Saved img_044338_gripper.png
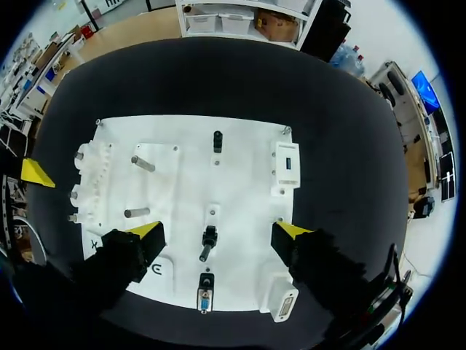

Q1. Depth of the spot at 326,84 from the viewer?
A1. About 22.0 centimetres.

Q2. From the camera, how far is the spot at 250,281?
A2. About 14.9 centimetres.

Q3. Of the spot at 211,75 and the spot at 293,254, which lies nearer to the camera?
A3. The spot at 293,254.

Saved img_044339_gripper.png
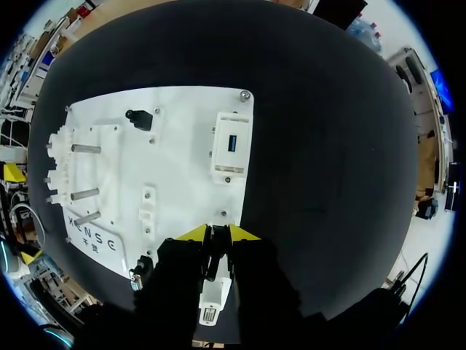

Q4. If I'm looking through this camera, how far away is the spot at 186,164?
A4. About 14.0 centimetres.

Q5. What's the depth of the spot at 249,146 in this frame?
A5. About 11.7 centimetres.

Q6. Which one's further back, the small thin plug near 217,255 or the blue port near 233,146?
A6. The blue port.

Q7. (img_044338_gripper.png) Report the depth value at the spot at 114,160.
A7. About 17.1 centimetres.

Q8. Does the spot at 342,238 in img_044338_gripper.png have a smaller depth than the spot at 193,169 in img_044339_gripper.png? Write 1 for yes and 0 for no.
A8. 0

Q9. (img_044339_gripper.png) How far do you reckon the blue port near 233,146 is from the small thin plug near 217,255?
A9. About 7.9 centimetres.

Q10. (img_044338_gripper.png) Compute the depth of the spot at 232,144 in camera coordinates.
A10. About 18.1 centimetres.

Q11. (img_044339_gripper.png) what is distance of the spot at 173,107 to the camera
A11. About 13.8 centimetres.

